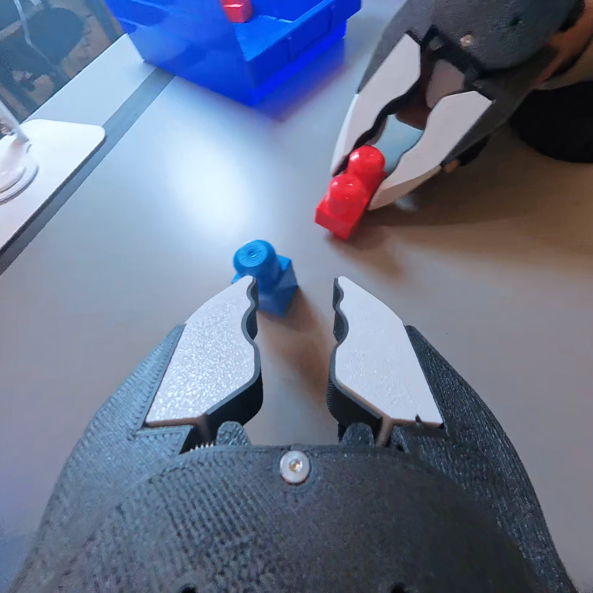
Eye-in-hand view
Input: When you look at this photo, can you tell me which of the two, the spot at pixel (77, 363) or the upright single-stud blue plastic block at (272, 282), is positioned farther away from the camera that took it?
A) the spot at pixel (77, 363)
B) the upright single-stud blue plastic block at (272, 282)
Output: A) the spot at pixel (77, 363)
Input: checking depth order, the spot at pixel (400, 424) or the spot at pixel (69, 121) nearer the camera?
A) the spot at pixel (69, 121)
B) the spot at pixel (400, 424)
Output: B) the spot at pixel (400, 424)
Input: Give me the depth of the spot at pixel (170, 248).
A) 1.7 inches
B) 9.2 inches
C) 3.0 inches
D) 5.2 inches
Output: B) 9.2 inches
Input: camera to the spot at pixel (274, 351) distance pls
A) 2.7 inches
B) 7.1 inches
C) 4.4 inches
Output: B) 7.1 inches
Input: In this picture, how far from the camera is the spot at pixel (336, 188)?
A) 10.8 inches
B) 7.1 inches
Output: B) 7.1 inches
Input: What is the distance between the camera and the spot at pixel (586, 196)?
A) 3.9 inches
B) 7.9 inches
C) 15.7 inches
D) 2.0 inches
Output: B) 7.9 inches
Input: Find the distance between the spot at pixel (274, 351) and the upright single-stud blue plastic block at (272, 282).
A) 3.3 inches
B) 1.4 inches
C) 5.0 inches
D) 2.1 inches
Output: D) 2.1 inches
